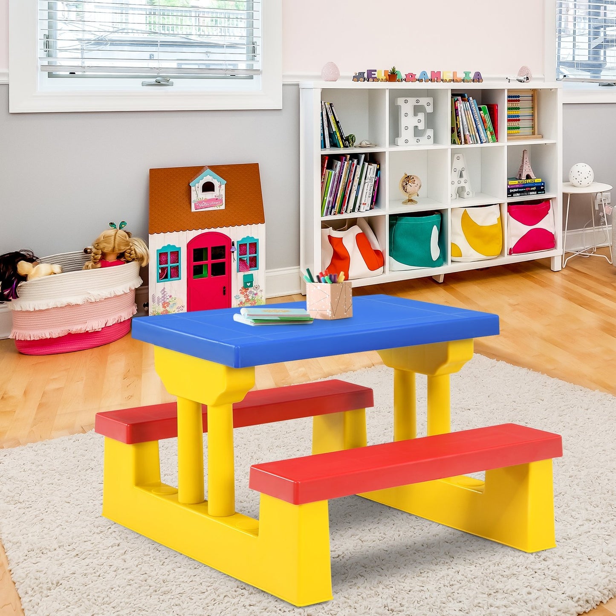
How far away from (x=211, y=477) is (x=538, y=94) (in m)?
3.38

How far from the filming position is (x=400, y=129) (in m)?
3.73

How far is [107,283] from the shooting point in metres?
3.00

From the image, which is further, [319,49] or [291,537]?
[319,49]

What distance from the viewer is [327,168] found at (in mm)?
3619

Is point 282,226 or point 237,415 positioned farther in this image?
point 282,226

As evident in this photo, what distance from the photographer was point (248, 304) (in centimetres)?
345

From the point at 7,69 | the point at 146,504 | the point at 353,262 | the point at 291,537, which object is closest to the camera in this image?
the point at 291,537

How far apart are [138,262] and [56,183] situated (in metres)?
0.47

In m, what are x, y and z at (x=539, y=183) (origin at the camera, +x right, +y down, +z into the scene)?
(1.23, -0.66, 4.12)

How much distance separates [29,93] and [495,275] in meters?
2.47

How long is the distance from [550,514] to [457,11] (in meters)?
3.21

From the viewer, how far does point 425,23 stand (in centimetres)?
393

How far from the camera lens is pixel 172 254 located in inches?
128

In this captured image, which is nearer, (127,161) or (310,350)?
(310,350)

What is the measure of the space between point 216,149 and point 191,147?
12 cm

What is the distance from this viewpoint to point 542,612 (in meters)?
1.26

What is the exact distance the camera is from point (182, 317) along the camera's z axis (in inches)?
61.2

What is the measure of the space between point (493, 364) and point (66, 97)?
1.97 metres

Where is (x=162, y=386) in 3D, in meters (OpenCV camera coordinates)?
(-0.48, 0.26, 2.54)

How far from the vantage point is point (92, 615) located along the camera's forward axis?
4.17 ft

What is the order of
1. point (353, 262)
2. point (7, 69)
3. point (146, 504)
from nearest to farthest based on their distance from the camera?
point (146, 504) → point (7, 69) → point (353, 262)

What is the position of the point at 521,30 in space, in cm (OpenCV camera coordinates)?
(117, -152, 423)
